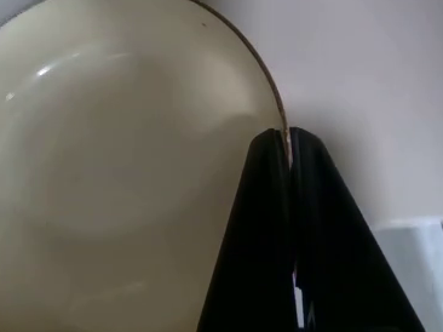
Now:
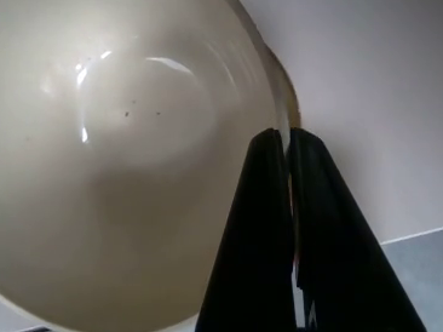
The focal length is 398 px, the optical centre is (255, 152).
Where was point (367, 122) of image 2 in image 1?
[406, 73]
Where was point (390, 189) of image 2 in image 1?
[422, 158]
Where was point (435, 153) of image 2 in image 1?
out of view
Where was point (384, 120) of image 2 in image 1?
[428, 74]
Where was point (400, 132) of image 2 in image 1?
out of view
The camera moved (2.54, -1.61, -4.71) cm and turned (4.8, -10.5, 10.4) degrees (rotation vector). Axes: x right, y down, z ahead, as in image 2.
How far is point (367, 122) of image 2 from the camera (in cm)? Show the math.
In image 1: (406, 73)
Lens distortion: small
Without the rotation = (406, 73) rotated by (-4.8, 10.5, -10.4) degrees = (477, 67)
Parallax in x = 477 - 367 = 110 px
Pixels from centre = 477 - 255 = 222 px
Depth = (focal length * move right - pixels from centre * move ahead) / parallax = (398 * 2.54 - 222 * (-4.71)) / 110 = (1010.92 - (-1045.62)) / 110 = 2056.54 / 110 = 18.7 cm
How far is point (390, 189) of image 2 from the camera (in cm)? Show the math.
In image 1: (422, 158)
Lens distortion: small
Without the rotation = (422, 158) rotated by (-4.8, 10.5, -10.4) degrees = (517, 153)
Parallax in x = 517 - 390 = 127 px
Pixels from centre = 517 - 255 = 262 px
Depth = (focal length * move right - pixels from centre * move ahead) / parallax = (398 * 2.54 - 262 * (-4.71)) / 127 = (1010.92 - (-1234.02)) / 127 = 2244.94 / 127 = 17.7 cm
